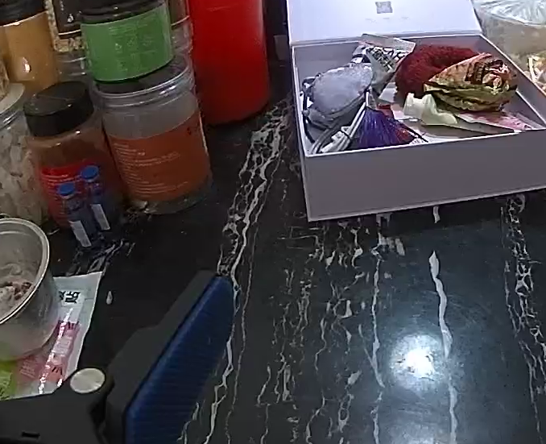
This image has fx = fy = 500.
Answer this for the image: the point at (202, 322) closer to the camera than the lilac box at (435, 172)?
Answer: Yes
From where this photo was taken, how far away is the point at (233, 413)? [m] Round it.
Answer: Roughly 0.27 m from the viewpoint.
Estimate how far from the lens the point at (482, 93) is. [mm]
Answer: Maybe 403 mm.
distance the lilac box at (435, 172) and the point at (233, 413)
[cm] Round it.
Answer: 23 cm
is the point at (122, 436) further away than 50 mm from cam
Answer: Yes
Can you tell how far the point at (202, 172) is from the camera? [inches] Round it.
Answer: About 16 in from the camera.
